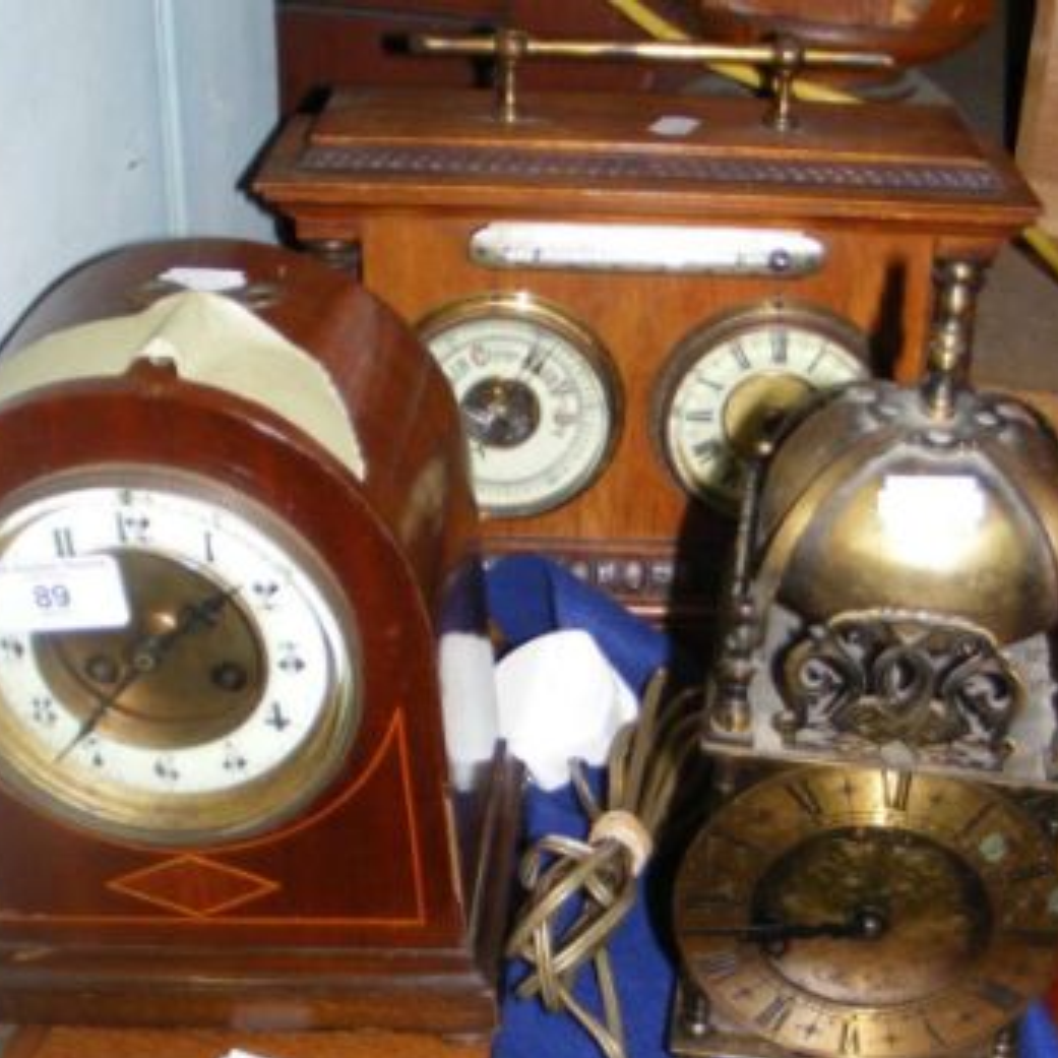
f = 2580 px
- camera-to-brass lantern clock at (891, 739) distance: 909 mm
